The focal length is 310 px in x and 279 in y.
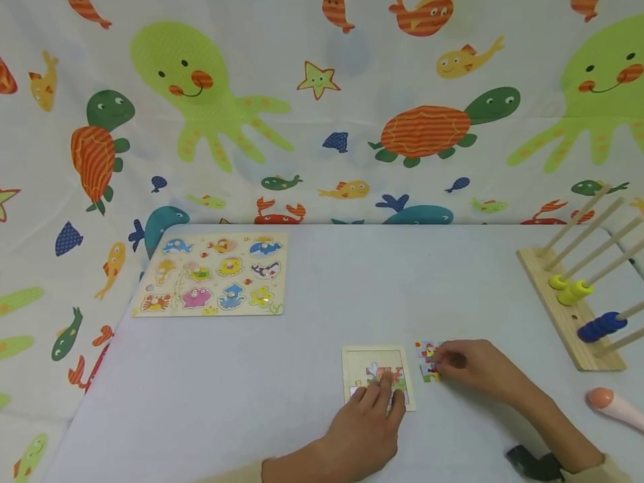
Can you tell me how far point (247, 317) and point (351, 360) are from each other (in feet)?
0.689

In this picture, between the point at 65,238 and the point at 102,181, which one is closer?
the point at 65,238

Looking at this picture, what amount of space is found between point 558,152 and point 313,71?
46.1cm

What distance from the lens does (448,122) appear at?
52.8 centimetres

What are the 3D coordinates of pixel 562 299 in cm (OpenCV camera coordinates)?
(43.1, 11.6, 57.3)

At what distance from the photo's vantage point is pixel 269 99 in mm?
496

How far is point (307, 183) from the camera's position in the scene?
2.141 ft

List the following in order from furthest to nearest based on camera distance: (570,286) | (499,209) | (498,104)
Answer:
(499,209)
(570,286)
(498,104)

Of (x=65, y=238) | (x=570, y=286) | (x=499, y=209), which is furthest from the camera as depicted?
(x=499, y=209)

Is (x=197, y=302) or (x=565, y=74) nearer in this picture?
(x=565, y=74)

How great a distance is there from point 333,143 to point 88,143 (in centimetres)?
40.6

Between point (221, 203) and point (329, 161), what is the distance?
281mm

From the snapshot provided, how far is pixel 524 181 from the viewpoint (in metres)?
0.629

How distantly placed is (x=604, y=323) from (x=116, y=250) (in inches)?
32.26

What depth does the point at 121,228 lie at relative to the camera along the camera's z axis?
0.583 m

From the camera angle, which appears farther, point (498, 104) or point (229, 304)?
point (229, 304)

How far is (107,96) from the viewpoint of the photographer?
1.619 ft

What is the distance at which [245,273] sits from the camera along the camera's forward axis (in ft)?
2.136

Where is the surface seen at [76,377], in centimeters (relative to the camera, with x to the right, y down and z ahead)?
(-38.9, 23.8, 48.6)

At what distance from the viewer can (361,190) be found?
0.659 m

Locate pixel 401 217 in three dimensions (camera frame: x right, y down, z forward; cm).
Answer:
(18.4, -6.2, 73.3)

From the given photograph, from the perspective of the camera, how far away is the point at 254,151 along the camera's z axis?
1.923ft

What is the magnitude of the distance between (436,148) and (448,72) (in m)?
0.141
